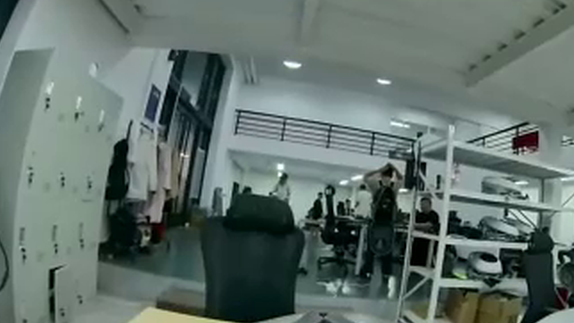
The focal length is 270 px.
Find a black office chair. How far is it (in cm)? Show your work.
Position in the image: (252, 257)
Edge pixels: (202, 257), (300, 257)
Apparent span = 300 - 202 = 98 px
True span: about 46.0 cm
Depth = focal length * true span / apparent span = 270 * 46.0 / 98 = 126.7 cm
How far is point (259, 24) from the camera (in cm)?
243.6
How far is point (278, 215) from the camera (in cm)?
128.2
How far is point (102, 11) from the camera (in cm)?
180.5
